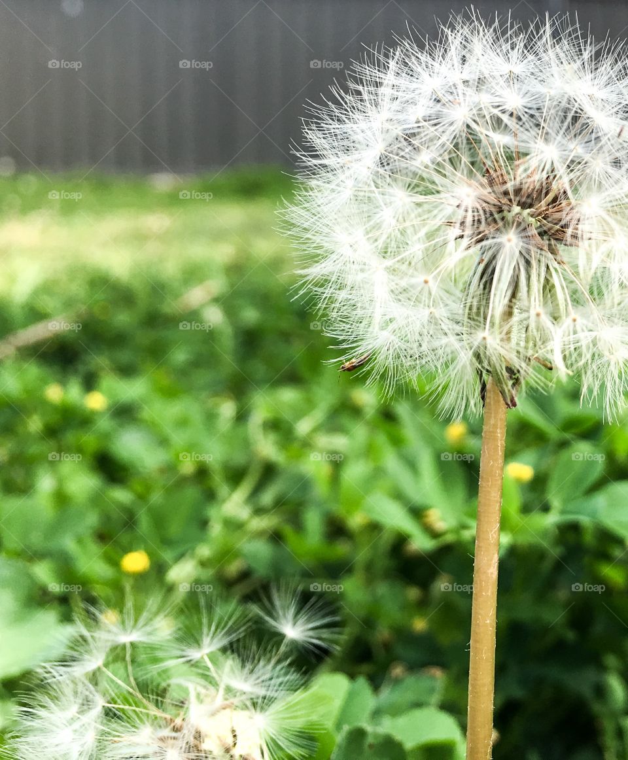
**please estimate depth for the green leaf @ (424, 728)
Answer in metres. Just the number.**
0.180

